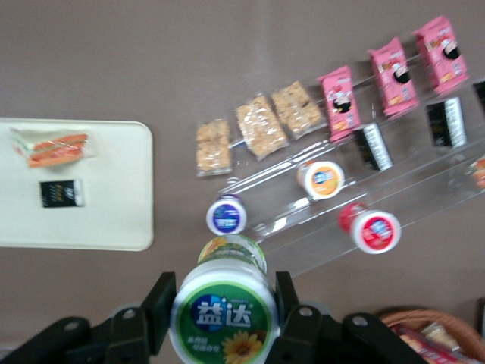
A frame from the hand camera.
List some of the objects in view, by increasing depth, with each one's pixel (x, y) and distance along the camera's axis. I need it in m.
orange white gum bottle: [373, 231], 0.371 m
orange white gum bottle: [320, 180], 0.426 m
wrapped sandwich: [39, 149], 0.505 m
pink snack package: [437, 45], 0.506 m
pink snack package: [389, 63], 0.510 m
pink snack package: [336, 86], 0.513 m
brown wicker basket: [470, 342], 0.592 m
white rectangular tray: [117, 214], 0.609 m
clear acrylic display rack: [297, 234], 0.610 m

